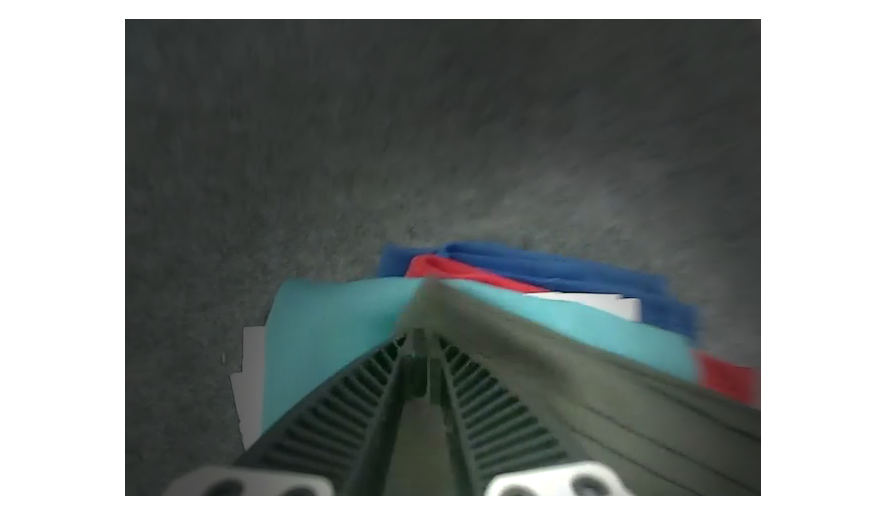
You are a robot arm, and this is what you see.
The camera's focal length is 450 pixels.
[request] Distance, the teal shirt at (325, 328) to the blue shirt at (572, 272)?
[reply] approximately 12.8 cm
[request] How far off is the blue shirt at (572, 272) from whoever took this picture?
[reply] approximately 21.7 cm
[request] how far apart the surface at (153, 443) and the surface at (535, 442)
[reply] approximately 16.2 cm
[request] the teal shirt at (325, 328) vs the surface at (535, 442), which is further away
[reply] the teal shirt at (325, 328)
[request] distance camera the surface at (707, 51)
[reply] approximately 25.6 cm
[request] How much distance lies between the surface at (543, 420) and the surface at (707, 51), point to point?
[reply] approximately 25.8 cm
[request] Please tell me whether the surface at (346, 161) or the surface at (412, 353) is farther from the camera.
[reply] the surface at (346, 161)
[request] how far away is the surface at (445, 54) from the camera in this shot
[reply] approximately 22.2 cm
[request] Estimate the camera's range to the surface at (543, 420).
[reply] approximately 9.0 cm
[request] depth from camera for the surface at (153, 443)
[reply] approximately 17.5 cm
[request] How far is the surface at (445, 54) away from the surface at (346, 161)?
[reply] approximately 7.3 cm
